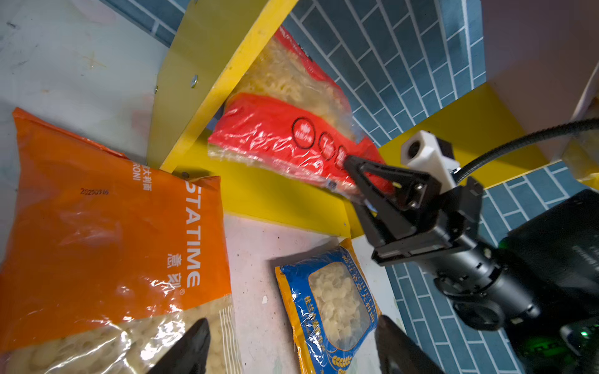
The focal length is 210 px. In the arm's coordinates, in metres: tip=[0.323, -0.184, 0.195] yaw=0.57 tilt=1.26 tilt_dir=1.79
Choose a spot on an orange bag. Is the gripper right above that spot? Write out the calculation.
Orange bag: pixel (115, 268)
Where the gripper would land: (163, 348)
Error right in the picture ≈ -0.056 m
Error up in the picture ≈ 0.043 m
Picture right, in the arm's axes = (cos(yaw), sin(yaw)) = (cos(0.57), sin(0.57)) = (0.842, 0.540)
Picture up, in the arm's axes = (-sin(yaw), cos(yaw)) = (-0.540, 0.842)
Move = error right × picture right + error up × picture up = -0.056 × (0.842, 0.540) + 0.043 × (-0.540, 0.842) = (-0.070, 0.006) m
Goal = tip + move = (0.323, -0.184) + (-0.070, 0.006) = (0.253, -0.178) m
Distance to move = √((-0.070)² + 0.006²) = 0.070 m
Lined up (within 0.02 m)? 0.070 ≥ 0.02, so no
